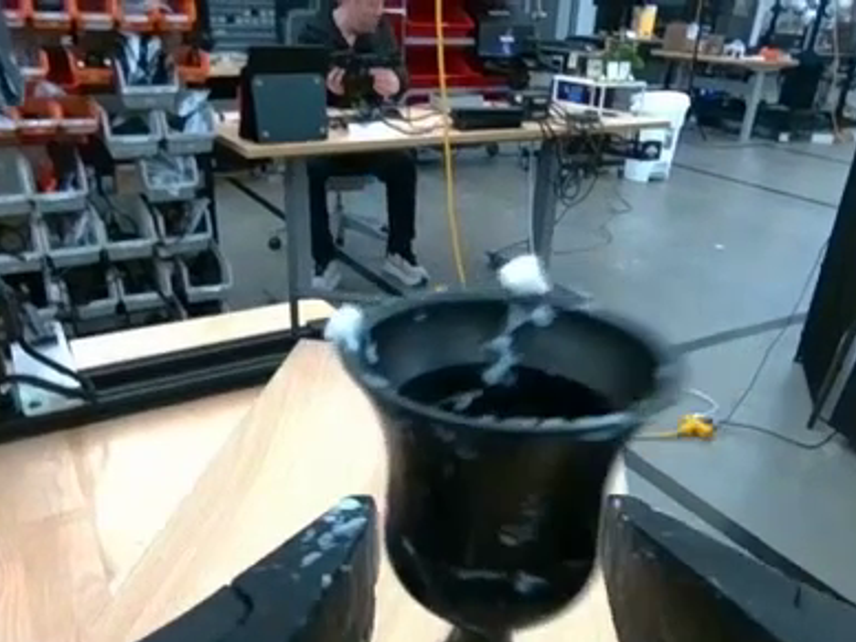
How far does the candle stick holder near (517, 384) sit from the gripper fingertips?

around 2.2 centimetres

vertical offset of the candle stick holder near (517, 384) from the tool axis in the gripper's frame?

up: 2.1 centimetres

